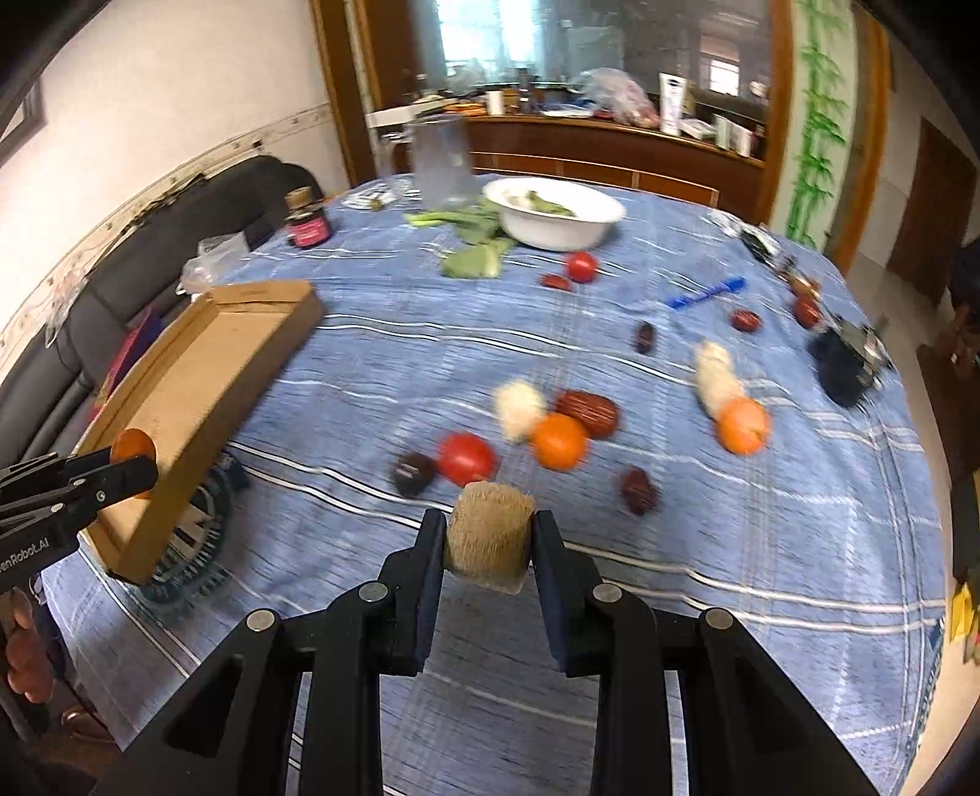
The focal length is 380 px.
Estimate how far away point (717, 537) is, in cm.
17.6
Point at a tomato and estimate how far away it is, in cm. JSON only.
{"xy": [467, 460], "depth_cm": 19.8}
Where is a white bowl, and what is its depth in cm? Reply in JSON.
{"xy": [597, 206], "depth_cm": 37.2}
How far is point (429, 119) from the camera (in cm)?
35.9
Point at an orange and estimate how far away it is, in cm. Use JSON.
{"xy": [559, 440], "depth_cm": 20.0}
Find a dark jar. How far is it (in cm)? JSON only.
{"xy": [307, 225], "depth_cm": 43.4}
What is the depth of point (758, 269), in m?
0.34
